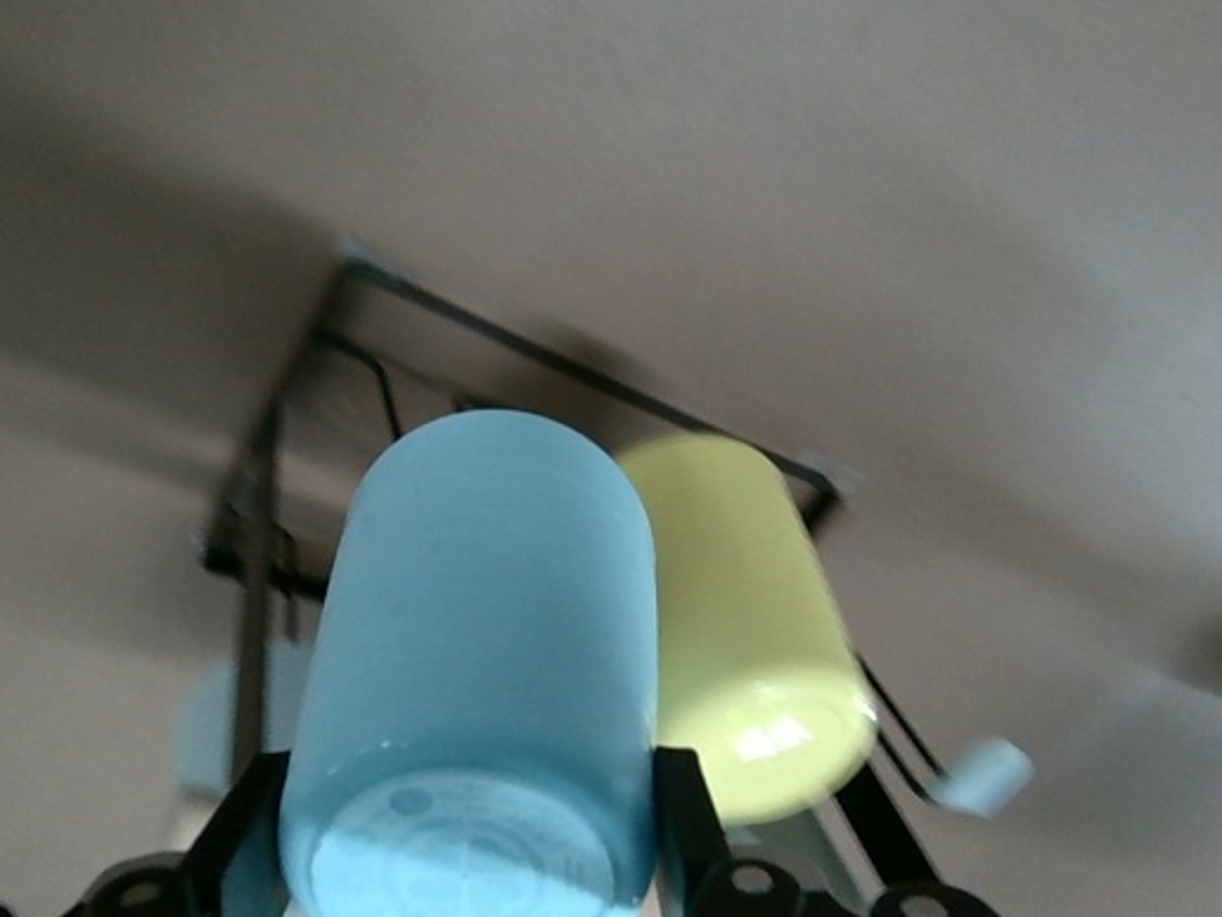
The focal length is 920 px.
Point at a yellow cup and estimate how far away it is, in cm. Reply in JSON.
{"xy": [759, 676], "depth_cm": 23.7}
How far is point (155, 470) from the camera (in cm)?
33.1
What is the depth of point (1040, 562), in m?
0.461
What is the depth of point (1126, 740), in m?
0.562
